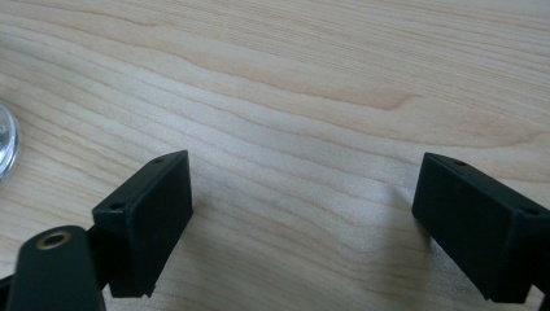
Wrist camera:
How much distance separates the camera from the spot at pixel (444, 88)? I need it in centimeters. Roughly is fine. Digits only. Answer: 15
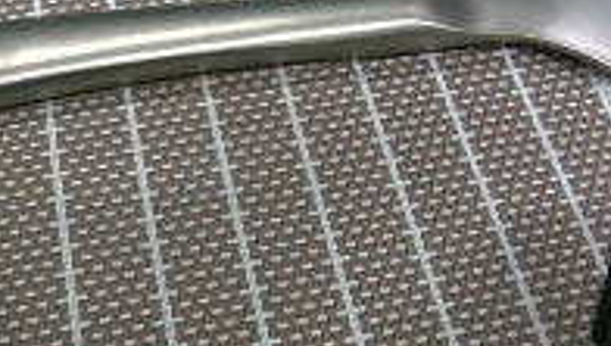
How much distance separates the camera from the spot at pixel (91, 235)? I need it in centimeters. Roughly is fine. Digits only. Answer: 10
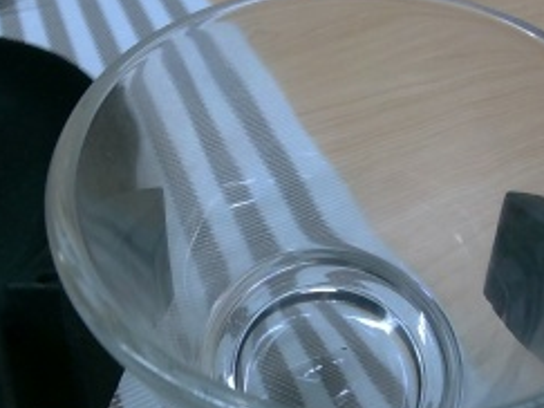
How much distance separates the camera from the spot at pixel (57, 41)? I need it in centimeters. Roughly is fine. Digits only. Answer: 28
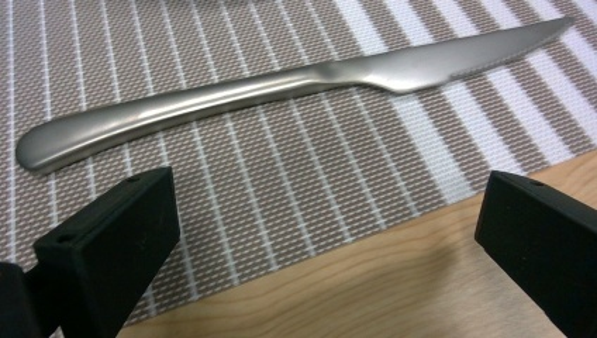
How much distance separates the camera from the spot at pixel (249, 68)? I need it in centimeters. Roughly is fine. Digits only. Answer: 13
